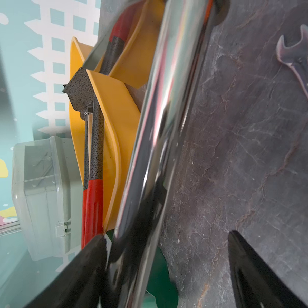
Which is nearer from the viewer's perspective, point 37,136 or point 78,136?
point 78,136

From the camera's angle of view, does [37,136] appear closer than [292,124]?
No

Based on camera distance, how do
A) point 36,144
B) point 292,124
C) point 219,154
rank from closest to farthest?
point 292,124, point 219,154, point 36,144

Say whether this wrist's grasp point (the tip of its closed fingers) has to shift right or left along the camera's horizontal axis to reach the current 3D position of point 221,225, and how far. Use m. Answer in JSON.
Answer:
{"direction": "right", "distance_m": 0.063}

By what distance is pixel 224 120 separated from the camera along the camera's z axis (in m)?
0.16

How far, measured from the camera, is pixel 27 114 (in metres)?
0.57

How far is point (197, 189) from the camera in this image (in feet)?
0.66

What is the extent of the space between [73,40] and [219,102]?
0.35 metres

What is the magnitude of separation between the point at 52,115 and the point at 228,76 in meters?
0.61

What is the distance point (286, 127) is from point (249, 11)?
3.55 inches

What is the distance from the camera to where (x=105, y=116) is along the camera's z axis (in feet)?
0.73

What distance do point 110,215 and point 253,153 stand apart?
0.674ft

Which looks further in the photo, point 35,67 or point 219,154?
point 35,67

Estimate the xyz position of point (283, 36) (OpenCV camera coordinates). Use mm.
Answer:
(88, -74, 109)

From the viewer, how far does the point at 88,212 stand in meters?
0.28

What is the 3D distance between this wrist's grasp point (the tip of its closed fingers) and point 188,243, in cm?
14.6

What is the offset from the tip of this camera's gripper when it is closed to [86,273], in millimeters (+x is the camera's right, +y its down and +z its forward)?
(-35, -1, -21)

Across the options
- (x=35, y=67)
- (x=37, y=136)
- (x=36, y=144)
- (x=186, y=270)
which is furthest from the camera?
(x=37, y=136)

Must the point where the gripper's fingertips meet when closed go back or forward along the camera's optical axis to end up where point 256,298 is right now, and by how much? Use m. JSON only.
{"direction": "back", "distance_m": 0.026}

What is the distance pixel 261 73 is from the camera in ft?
0.41

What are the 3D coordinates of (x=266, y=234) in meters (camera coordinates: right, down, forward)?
(0.092, 0.061, 0.136)

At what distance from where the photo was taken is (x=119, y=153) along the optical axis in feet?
0.67

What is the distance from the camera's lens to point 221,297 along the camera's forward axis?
0.18 meters

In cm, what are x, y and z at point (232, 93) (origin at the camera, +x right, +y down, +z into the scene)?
(7.1, -5.0, 14.8)

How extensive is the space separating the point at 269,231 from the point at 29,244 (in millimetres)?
724

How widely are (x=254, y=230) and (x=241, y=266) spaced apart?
3.22 inches

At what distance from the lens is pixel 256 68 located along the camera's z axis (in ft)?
0.42
